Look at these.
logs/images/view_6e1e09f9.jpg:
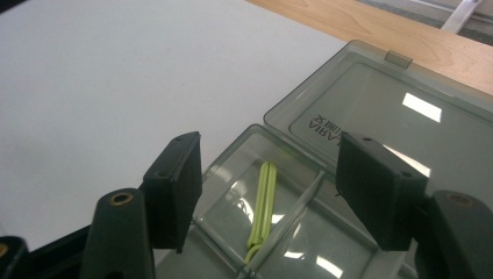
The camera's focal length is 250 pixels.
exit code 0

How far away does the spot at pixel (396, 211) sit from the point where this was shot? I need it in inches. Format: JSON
{"value_in": 2.8}

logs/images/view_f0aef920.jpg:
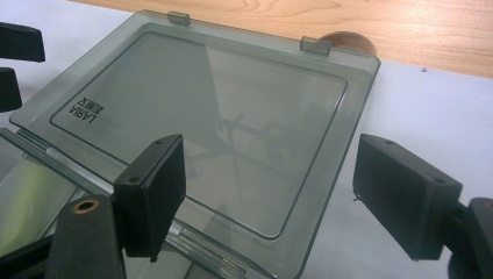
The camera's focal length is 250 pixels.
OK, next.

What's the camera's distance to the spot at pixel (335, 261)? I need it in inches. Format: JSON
{"value_in": 4.8}

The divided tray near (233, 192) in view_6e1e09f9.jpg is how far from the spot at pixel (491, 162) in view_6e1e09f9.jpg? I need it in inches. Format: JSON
{"value_in": 6.9}

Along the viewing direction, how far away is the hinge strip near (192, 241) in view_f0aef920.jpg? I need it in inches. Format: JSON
{"value_in": 4.0}

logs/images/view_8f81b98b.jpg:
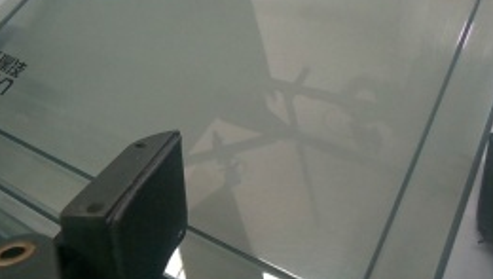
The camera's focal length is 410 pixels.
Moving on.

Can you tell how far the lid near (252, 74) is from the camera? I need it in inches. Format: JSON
{"value_in": 4.8}

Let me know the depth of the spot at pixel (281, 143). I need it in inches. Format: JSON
{"value_in": 4.1}

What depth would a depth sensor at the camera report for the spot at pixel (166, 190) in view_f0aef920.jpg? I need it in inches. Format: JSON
{"value_in": 3.2}

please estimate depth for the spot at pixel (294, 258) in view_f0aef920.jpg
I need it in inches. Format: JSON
{"value_in": 4.2}

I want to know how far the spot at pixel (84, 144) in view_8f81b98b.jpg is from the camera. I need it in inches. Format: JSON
{"value_in": 5.3}

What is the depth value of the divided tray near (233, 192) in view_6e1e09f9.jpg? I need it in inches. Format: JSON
{"value_in": 6.8}

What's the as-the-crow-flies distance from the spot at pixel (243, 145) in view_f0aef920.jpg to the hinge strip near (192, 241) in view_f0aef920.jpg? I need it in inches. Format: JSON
{"value_in": 2.4}

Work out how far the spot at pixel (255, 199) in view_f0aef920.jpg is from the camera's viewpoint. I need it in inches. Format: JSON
{"value_in": 4.9}

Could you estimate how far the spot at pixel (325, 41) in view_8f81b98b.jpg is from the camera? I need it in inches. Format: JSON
{"value_in": 4.6}

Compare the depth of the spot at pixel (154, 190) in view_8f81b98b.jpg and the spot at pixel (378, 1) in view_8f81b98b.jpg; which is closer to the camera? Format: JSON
{"value": "spot at pixel (154, 190) in view_8f81b98b.jpg"}

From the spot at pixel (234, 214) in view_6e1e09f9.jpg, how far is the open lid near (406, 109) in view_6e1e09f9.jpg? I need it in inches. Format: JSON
{"value_in": 6.1}

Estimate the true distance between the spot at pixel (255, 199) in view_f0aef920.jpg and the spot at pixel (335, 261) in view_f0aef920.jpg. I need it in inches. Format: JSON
{"value_in": 1.9}

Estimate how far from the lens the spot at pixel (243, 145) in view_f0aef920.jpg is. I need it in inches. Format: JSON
{"value_in": 5.7}

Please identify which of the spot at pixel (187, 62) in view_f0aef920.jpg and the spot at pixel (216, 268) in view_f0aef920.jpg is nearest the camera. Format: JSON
{"value": "spot at pixel (216, 268) in view_f0aef920.jpg"}

